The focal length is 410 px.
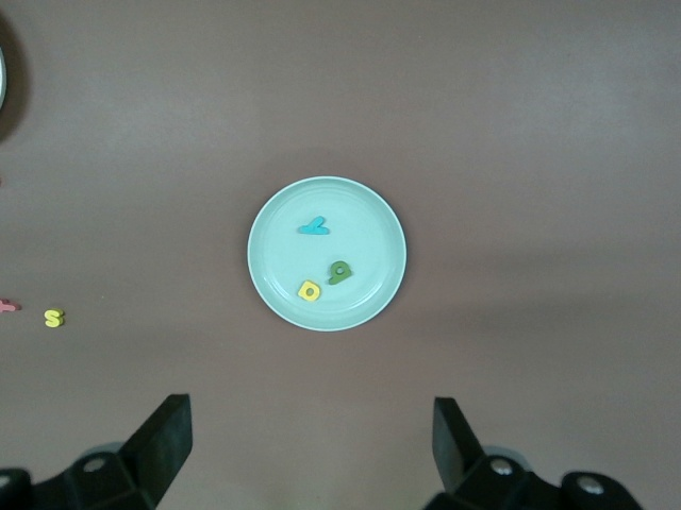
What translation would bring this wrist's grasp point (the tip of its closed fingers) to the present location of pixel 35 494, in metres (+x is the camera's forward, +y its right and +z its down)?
(-0.062, -0.065, -0.001)

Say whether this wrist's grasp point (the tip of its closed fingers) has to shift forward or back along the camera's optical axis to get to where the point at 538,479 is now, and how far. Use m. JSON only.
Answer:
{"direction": "back", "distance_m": 0.056}

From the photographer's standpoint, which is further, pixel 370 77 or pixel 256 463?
pixel 256 463

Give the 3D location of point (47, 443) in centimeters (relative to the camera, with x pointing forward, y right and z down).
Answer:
(60.2, -43.7, 27.6)

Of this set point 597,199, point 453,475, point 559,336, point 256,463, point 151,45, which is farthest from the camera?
point 256,463

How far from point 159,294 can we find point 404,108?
15.82 inches

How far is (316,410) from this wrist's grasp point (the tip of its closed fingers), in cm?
45.5

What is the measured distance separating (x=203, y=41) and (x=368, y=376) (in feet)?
1.572

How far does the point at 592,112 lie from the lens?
503 mm

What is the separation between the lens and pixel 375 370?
0.574 meters

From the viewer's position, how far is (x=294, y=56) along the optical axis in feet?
1.611

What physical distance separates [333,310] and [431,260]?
145 millimetres

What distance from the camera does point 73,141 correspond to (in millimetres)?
512

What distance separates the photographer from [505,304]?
0.553 metres

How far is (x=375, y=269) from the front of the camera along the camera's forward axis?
53.8 centimetres

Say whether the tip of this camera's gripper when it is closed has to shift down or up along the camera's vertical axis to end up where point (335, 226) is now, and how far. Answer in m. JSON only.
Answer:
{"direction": "up", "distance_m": 0.098}

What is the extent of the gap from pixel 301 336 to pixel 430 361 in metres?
0.182

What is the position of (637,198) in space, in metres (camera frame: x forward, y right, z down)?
(0.524, 0.379, -0.075)

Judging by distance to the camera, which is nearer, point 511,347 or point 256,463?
point 511,347

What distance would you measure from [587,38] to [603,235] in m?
0.242

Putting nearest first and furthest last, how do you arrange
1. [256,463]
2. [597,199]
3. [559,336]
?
[597,199]
[559,336]
[256,463]

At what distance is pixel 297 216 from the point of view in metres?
0.523

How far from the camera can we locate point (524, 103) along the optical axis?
0.501 metres

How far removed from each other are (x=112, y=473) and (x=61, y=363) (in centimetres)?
58.9

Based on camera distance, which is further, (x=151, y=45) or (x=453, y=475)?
(x=151, y=45)

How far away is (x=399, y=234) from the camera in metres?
0.510

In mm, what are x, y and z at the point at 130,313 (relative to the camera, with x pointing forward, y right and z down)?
(559, -291, 78)
